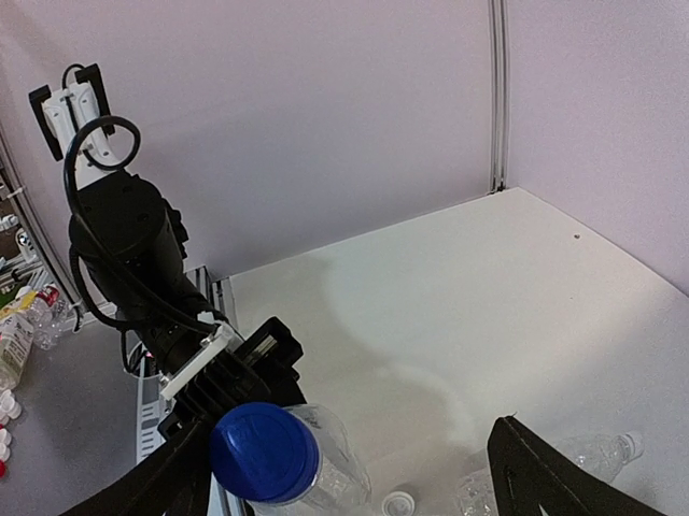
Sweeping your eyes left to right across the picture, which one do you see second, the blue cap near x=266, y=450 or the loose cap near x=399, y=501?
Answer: the loose cap
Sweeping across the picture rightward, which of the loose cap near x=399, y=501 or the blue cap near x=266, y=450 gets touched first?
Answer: the blue cap
